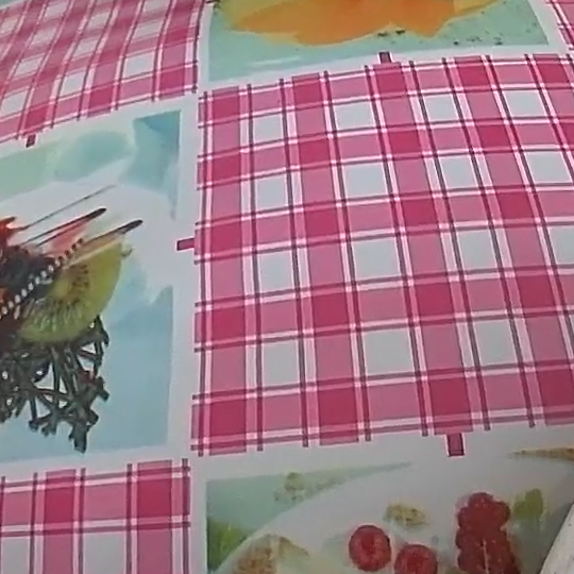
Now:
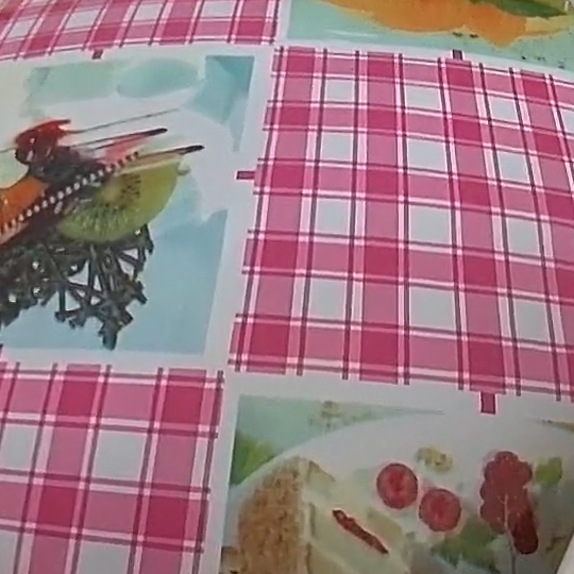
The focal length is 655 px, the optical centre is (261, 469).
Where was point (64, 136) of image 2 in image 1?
[12, 235]
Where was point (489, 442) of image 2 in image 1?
[461, 486]
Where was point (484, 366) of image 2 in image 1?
[448, 404]
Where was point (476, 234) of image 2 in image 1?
[426, 258]
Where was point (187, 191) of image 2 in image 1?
[133, 273]
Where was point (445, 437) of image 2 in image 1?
[415, 489]
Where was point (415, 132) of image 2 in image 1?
[350, 157]
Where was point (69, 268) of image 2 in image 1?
[35, 373]
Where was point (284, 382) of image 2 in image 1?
[247, 459]
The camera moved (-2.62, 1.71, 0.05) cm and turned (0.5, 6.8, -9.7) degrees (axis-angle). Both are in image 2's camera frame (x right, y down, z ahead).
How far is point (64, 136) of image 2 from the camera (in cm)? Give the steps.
In image 1: (12, 235)
Lens distortion: too large to triangulate
Depth by eye ≈ 18.0 cm
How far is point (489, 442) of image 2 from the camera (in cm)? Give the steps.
In image 1: (461, 486)
Lens distortion: too large to triangulate
Depth by eye ≈ 14.2 cm
